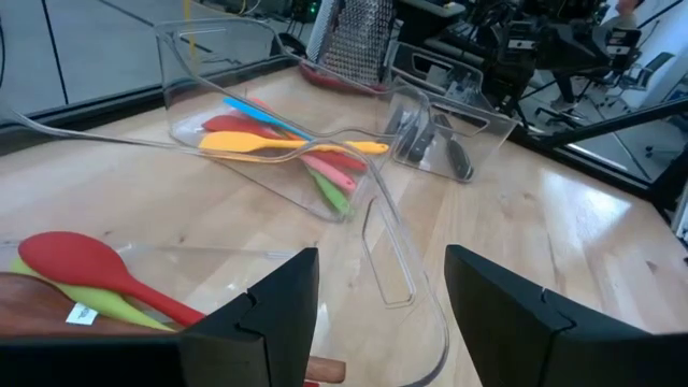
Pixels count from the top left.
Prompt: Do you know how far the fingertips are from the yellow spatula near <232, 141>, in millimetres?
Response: 312 millimetres.

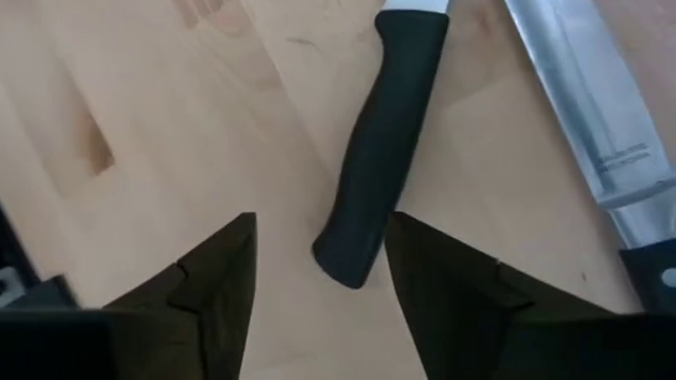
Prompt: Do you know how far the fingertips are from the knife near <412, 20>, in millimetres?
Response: 76 millimetres.

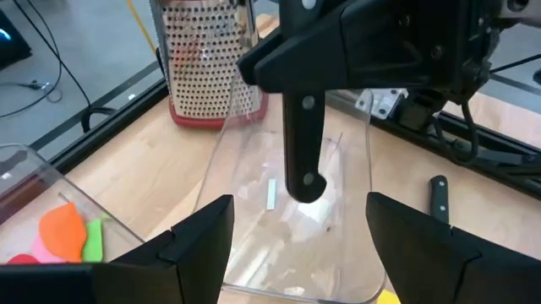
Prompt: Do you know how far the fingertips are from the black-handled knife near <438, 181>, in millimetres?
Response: 322 millimetres.

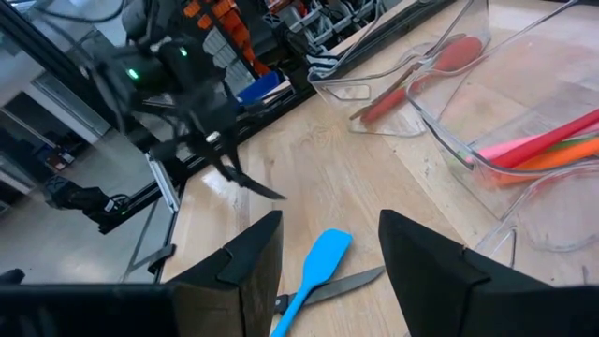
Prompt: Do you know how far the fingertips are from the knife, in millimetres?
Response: 217 millimetres.

